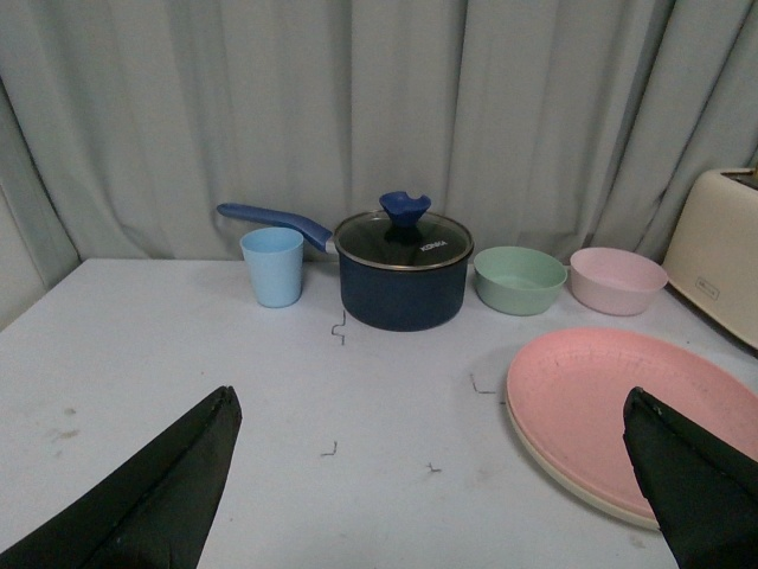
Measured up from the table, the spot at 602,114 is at 22.8cm.
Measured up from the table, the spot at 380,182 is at 13.8cm.
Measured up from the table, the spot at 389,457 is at 0.0cm.
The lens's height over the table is 33.1cm.
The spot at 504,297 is 2.4cm above the table.
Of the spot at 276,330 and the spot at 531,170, the spot at 531,170 is higher.
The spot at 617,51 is 29.6cm above the table.
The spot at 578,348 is 2.1cm above the table.
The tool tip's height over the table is 26.1cm.
